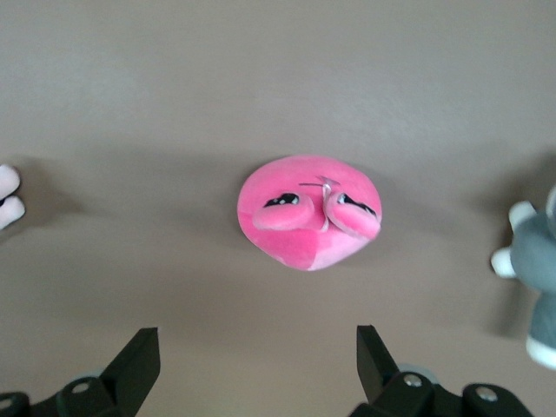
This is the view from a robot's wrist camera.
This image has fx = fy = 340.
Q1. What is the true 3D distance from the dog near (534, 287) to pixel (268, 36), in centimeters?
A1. about 50.1 cm

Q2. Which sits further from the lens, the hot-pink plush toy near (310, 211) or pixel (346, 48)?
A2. pixel (346, 48)

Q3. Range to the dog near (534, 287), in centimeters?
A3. about 44.7 cm

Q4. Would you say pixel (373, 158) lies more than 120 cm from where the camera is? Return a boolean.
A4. false

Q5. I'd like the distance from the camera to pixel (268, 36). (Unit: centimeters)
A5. about 47.6 cm

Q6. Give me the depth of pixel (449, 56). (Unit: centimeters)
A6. about 45.4 cm

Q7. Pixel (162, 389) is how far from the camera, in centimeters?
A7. about 62.0 cm

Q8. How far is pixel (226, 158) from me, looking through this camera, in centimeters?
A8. about 51.8 cm

